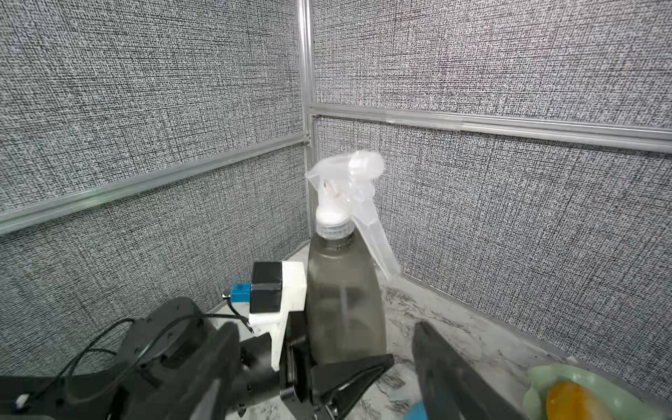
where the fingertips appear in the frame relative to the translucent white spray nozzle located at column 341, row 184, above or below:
below
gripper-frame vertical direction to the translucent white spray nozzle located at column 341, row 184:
up
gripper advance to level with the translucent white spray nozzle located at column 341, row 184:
3.9 in
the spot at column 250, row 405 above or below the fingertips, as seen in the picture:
below
